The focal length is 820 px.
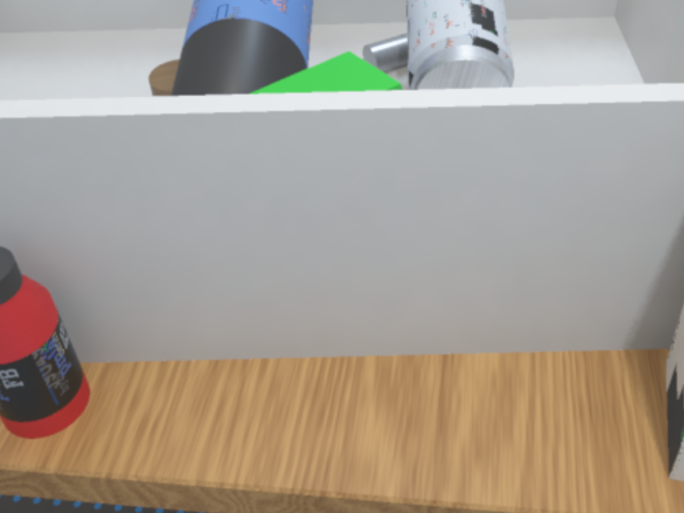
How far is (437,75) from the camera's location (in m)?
0.558

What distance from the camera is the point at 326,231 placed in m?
0.411

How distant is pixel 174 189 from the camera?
39.5cm

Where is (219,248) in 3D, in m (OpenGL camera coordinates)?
(-0.062, 0.004, -0.421)

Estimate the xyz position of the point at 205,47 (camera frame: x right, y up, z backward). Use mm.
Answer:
(-87, 134, -526)

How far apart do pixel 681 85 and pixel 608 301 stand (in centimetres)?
13.1

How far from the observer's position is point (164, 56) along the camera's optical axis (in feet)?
2.386

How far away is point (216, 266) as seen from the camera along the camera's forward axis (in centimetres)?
43.0

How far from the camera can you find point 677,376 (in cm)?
41.6

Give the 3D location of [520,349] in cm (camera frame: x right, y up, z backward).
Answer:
(10.2, -5.3, -47.0)

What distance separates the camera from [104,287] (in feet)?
1.457

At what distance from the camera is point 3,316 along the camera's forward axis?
400 millimetres

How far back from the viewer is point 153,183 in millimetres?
393
